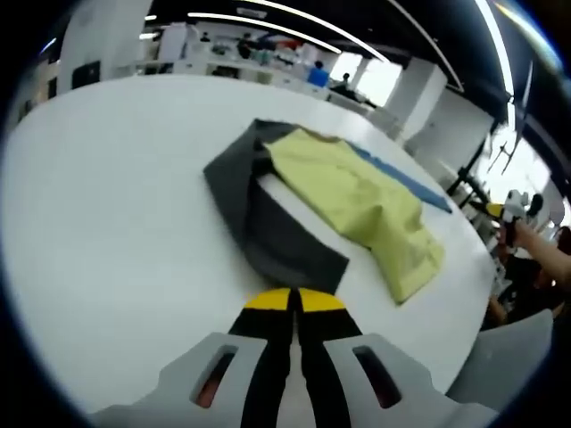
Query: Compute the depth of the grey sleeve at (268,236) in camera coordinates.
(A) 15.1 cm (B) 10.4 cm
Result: (A)
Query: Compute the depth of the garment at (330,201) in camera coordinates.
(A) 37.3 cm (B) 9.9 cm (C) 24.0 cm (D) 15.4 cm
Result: (C)
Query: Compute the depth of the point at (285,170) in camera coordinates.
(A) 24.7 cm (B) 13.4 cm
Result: (A)
